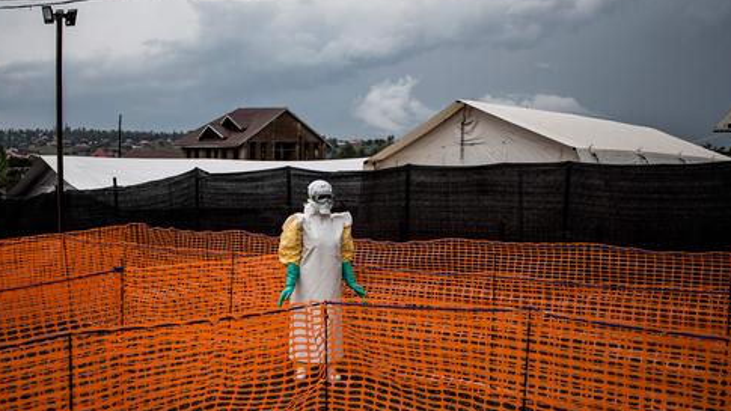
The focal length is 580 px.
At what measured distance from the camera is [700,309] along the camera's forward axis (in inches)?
241

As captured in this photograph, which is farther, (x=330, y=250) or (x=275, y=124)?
(x=275, y=124)

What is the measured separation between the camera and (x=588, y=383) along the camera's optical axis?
174 inches

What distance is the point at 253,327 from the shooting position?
15.4ft

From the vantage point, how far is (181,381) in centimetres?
430

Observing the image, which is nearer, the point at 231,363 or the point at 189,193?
the point at 231,363

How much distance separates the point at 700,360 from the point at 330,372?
2898 mm

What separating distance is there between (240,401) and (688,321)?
4.45 m

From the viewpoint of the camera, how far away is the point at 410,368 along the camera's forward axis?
502 centimetres

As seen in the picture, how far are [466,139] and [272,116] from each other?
43204mm

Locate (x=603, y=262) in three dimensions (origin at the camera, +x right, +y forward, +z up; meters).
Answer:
(3.31, 8.38, -0.80)

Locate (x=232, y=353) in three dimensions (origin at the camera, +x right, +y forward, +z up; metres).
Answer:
(-1.04, 4.49, -1.15)

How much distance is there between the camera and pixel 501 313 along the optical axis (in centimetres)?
520

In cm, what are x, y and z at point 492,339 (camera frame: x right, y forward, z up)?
(105, 497, -112)

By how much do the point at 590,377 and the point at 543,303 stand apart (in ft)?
6.75

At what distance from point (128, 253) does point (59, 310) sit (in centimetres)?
343

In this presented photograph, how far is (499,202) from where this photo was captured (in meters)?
9.70

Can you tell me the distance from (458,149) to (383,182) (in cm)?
496

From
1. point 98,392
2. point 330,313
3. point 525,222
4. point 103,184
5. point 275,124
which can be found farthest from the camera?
point 275,124

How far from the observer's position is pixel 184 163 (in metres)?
27.6

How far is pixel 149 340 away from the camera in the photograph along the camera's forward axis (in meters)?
4.41

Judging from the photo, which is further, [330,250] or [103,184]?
[103,184]

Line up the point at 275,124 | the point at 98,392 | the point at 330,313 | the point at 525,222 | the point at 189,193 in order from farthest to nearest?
the point at 275,124, the point at 189,193, the point at 525,222, the point at 330,313, the point at 98,392
